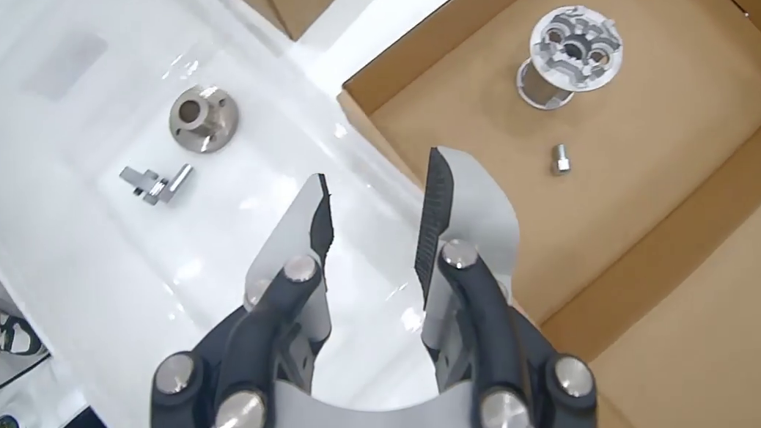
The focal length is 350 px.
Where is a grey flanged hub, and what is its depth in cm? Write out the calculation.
Pixel: (204, 117)
Opposite edges: (168, 118), (237, 122)
Size in the image = sqrt((237 - 168)^2 + (122 - 118)^2) = 69 px
Actual size: about 5.3 cm
Depth = focal length * actual size / size in the image = 350 * 5.3 / 69 = 26.9 cm
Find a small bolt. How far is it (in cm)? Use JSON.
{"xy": [561, 159], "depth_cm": 26.0}
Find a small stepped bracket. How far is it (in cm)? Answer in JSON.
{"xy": [155, 185], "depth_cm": 26.9}
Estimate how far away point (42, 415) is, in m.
0.514
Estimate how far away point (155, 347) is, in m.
0.269
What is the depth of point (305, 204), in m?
0.109
